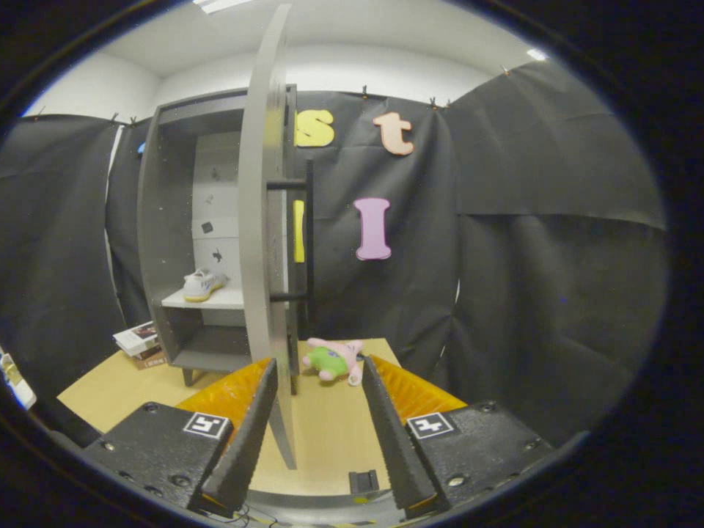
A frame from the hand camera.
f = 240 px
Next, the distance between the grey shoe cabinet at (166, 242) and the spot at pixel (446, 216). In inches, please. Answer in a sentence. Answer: As the crow flies, the grey shoe cabinet at (166, 242) to the spot at pixel (446, 216) is 43.3 inches.
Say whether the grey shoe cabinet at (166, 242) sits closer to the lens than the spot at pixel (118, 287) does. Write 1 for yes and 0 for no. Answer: 1
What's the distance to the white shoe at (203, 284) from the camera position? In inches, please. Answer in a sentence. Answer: The white shoe at (203, 284) lies at roughly 19.9 inches from the camera.
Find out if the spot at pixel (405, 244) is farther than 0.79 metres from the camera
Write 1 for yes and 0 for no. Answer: 1
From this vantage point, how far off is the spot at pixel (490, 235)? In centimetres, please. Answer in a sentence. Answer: The spot at pixel (490, 235) is at a depth of 87.7 centimetres.
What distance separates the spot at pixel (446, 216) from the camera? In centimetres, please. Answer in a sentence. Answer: From the viewpoint of this photo, the spot at pixel (446, 216) is 102.5 centimetres away.
